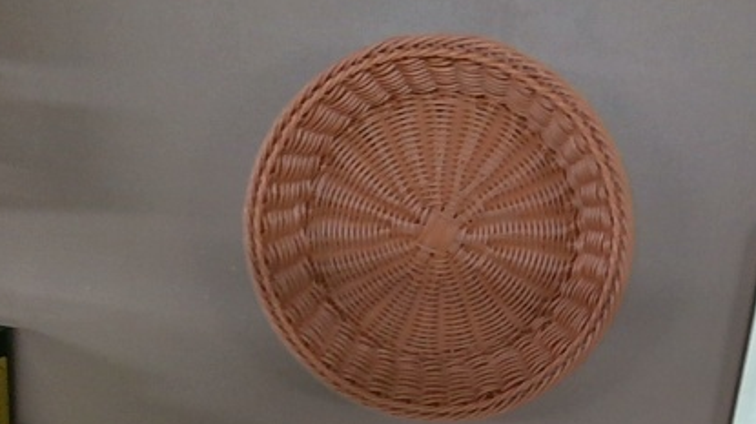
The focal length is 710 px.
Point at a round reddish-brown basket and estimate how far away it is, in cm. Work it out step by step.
Pixel: (439, 199)
Opposite edges: (246, 227), (631, 227)
Apparent size = 631 - 246 = 385 px
Real size ≈ 28.8 cm
Depth = focal length × real size / apparent size = 710 × 28.8 / 385 = 53.1 cm
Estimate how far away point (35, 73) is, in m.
0.565
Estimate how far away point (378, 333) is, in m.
0.590
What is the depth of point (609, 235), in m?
0.534
